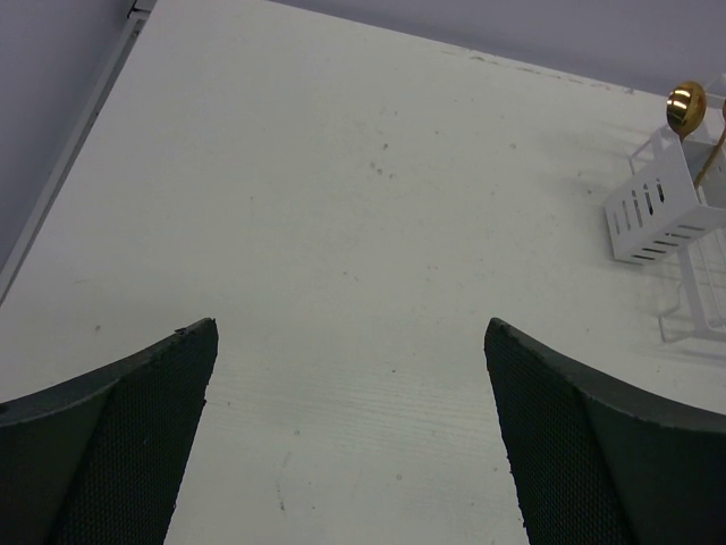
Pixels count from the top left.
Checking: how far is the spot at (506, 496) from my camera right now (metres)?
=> 0.377 metres
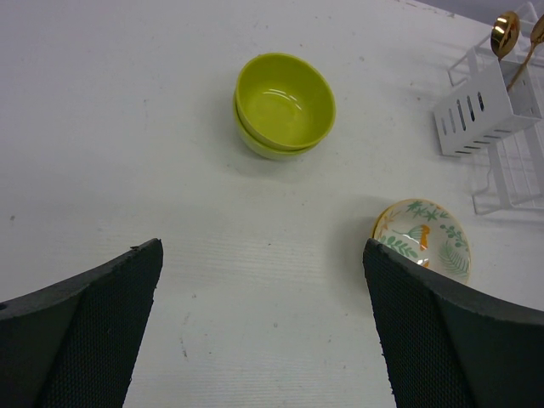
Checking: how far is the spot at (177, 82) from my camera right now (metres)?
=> 0.408 metres
